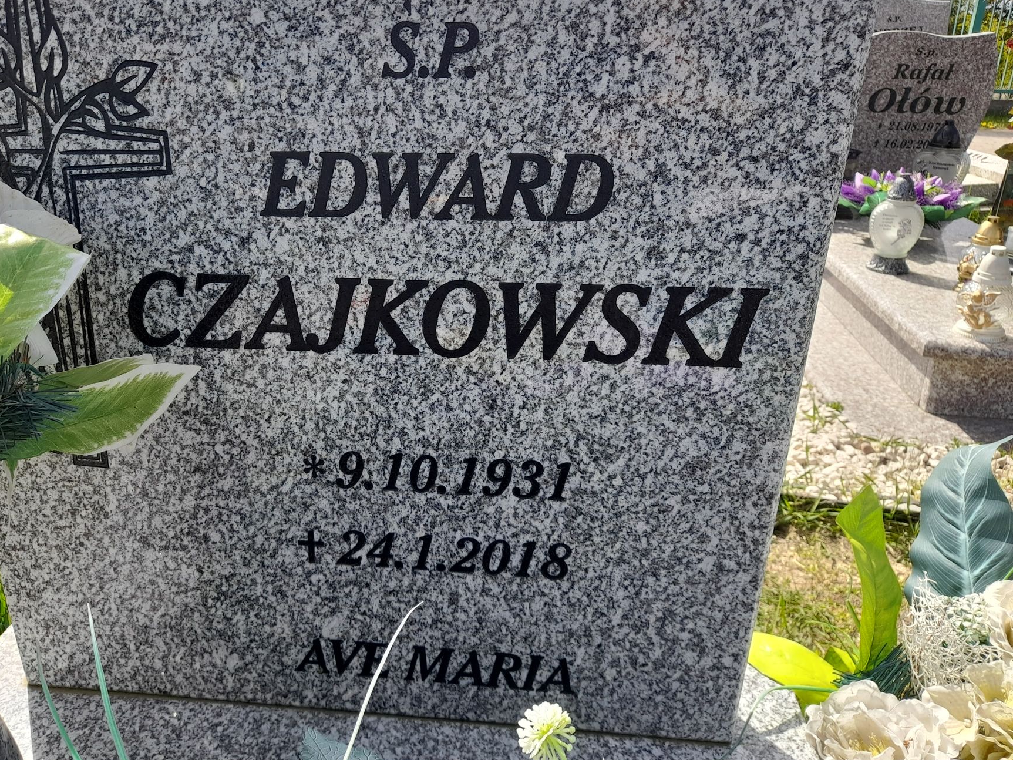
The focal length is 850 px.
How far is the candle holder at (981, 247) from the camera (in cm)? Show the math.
Edge pixels: (1002, 232), (955, 288)
True size ≈ 22.7 cm
Size in pixels = √((1002 - 955)² + (288 - 232)²) = 73 px
Depth = focal length · true size / size in pixels = 850 · 22.7 / 73 = 264.3 cm
